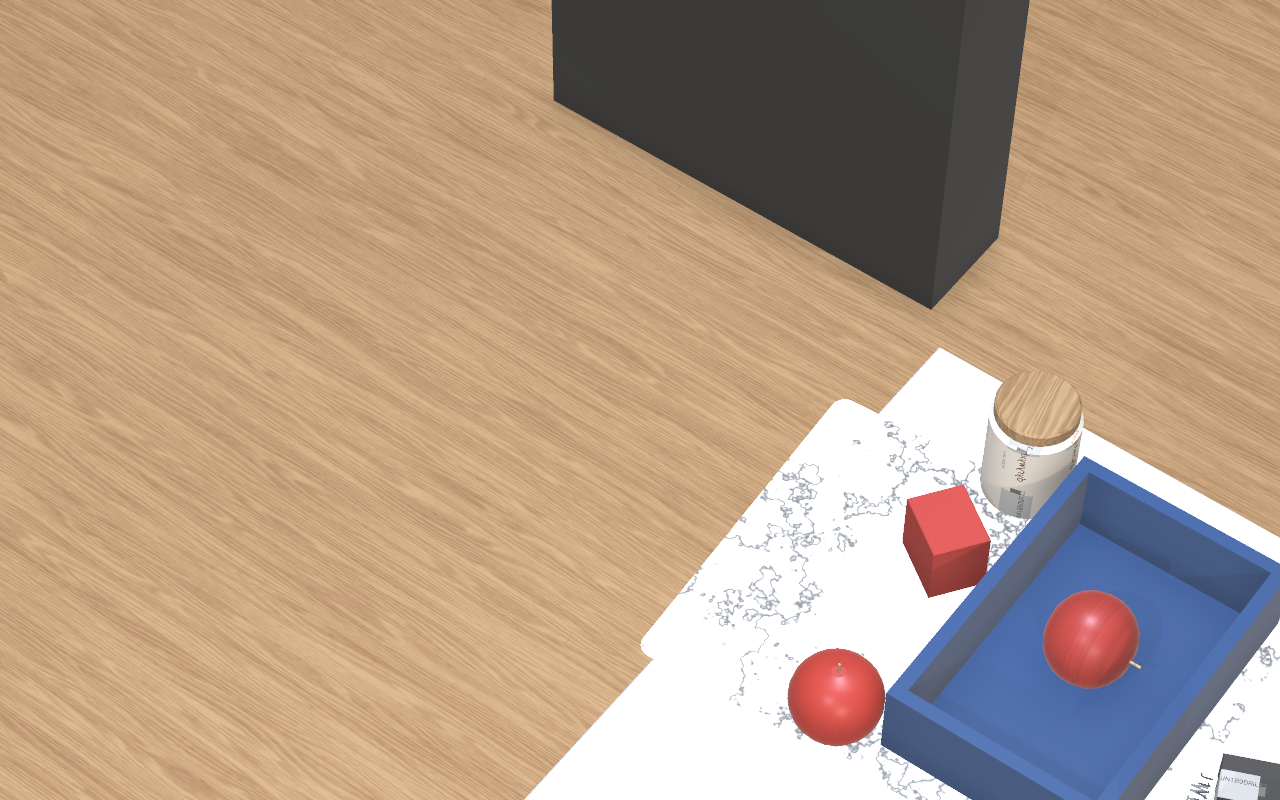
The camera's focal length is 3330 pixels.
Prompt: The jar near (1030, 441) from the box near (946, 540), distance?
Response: 0.11m

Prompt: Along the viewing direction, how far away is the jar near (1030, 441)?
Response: 2.78m

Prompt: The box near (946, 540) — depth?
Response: 2.77m

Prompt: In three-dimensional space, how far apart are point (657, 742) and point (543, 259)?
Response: 1.56m

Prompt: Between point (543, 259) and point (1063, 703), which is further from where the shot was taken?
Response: point (543, 259)

